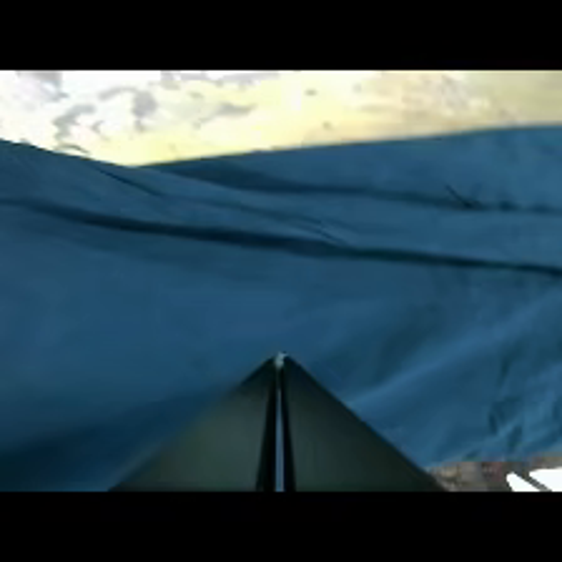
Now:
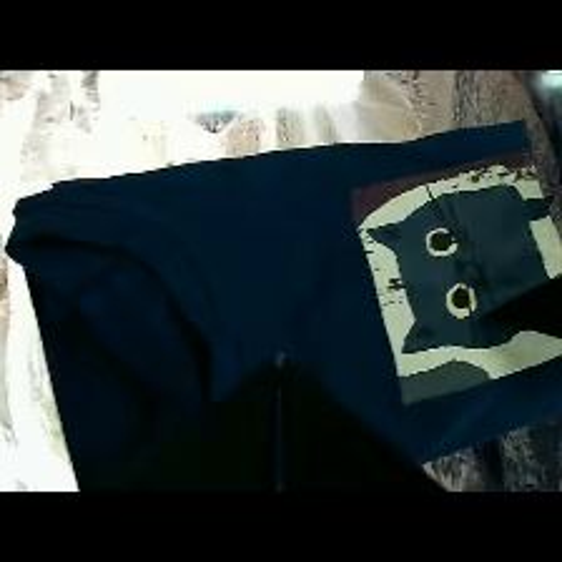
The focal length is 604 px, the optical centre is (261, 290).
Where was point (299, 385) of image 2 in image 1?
on the gripper
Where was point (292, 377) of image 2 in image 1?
on the gripper
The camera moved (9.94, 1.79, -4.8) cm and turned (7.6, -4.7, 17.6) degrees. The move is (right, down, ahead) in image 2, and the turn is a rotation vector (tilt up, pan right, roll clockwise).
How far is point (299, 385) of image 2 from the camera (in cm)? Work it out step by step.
In image 1: it moves with the camera, so can't triangulate
Depth by eye: about 15.0 cm
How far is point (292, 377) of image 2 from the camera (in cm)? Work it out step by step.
In image 1: it moves with the camera, so can't triangulate
Depth by eye: about 15.6 cm
